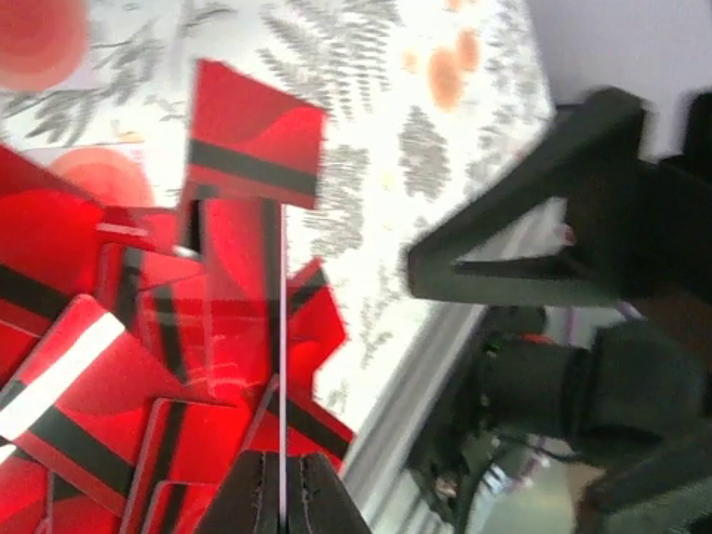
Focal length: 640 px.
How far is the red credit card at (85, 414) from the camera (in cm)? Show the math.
Real span: about 5.4 cm
Opposite edges: (49, 468), (136, 340)
Span in the image = sqrt((136 - 49)^2 + (468 - 340)^2) = 155 px
Distance = focal length * real span / span in the image = 640 * 5.4 / 155 = 22.3 cm
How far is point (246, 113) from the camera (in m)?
0.296
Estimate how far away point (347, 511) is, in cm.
7.1
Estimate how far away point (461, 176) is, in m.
0.440
